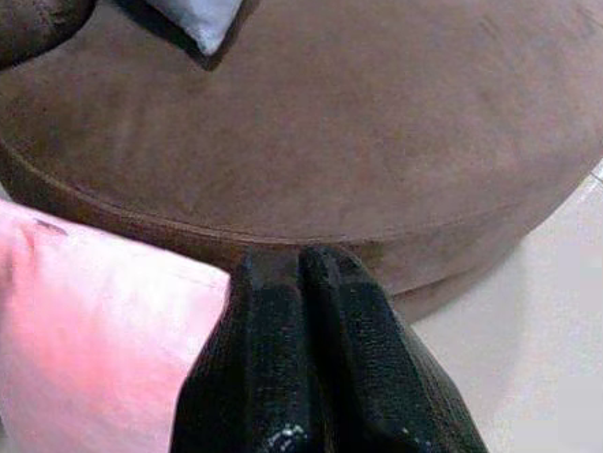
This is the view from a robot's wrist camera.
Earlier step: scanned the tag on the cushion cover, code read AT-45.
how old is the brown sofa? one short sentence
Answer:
I can't tell the sofa's age from a photo.
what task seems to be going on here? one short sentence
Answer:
The gripper seems to be picking up or placing a pink cushion beside a brown sofa.
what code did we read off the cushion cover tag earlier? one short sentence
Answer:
The tag code was AT-45.
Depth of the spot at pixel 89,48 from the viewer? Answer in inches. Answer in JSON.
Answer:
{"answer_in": 19.7}
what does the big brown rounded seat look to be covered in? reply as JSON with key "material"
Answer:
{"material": "suede-like fabric"}
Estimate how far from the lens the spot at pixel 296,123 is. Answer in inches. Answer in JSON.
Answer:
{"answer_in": 18.0}
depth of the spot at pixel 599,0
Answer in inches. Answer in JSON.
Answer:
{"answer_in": 24.9}
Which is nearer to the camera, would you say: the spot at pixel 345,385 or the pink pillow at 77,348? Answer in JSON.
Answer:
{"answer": "spot at pixel 345,385"}
